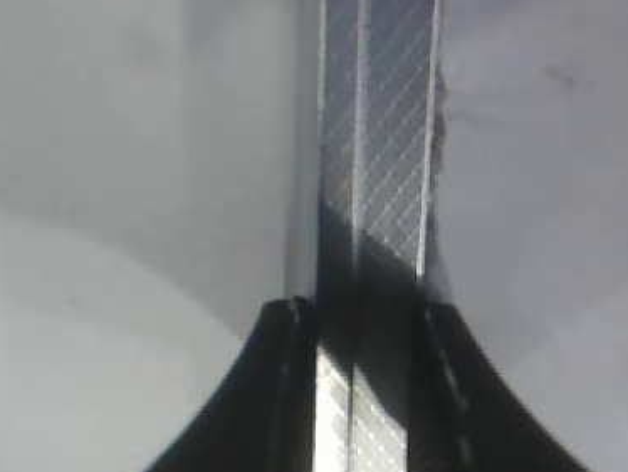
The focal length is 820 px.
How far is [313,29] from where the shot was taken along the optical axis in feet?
0.333

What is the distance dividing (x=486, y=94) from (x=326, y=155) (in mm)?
24

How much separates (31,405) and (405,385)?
0.178 feet

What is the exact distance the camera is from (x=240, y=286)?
0.117m

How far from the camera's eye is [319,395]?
0.119 metres

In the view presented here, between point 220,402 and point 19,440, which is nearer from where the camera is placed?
point 220,402

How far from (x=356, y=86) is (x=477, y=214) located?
28 mm

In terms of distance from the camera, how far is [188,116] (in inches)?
4.22

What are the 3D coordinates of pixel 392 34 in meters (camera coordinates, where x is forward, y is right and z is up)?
(0.102, 0.010, 0.025)

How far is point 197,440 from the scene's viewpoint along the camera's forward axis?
86 mm

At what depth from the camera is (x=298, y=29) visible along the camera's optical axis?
0.334 feet

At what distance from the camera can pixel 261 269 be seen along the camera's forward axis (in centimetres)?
11.5

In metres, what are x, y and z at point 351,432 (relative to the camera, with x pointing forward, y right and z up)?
(0.122, 0.005, -0.028)

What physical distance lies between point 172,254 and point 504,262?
4.8 cm

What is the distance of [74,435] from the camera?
12.8 cm

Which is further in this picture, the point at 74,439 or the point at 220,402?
the point at 74,439

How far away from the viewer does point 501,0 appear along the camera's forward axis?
107 mm

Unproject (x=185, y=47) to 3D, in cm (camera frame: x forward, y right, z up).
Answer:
(10.4, -1.6, 2.4)

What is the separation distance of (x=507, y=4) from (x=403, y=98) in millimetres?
20
